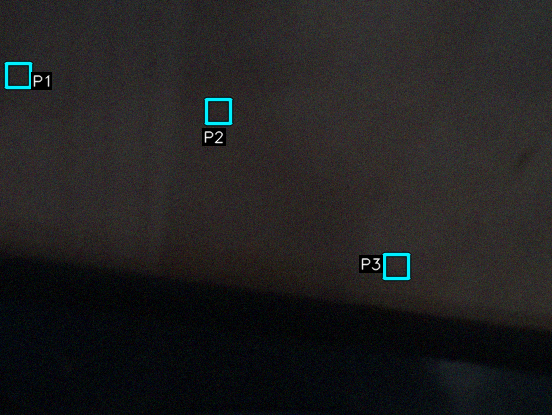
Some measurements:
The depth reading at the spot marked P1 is 11.6 cm.
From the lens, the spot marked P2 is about 11.9 cm away.
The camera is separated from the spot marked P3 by 13.4 cm.
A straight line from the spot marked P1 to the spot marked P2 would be 2.1 cm long.
